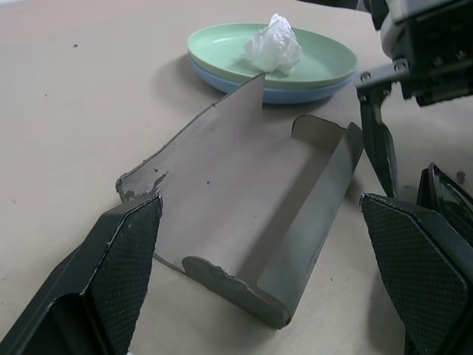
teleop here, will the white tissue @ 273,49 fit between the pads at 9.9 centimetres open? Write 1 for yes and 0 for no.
1
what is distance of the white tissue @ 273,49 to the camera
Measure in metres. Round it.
0.30 metres.
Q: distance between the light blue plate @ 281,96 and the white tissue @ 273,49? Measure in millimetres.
63 millimetres.
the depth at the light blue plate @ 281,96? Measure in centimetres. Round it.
27 centimetres.
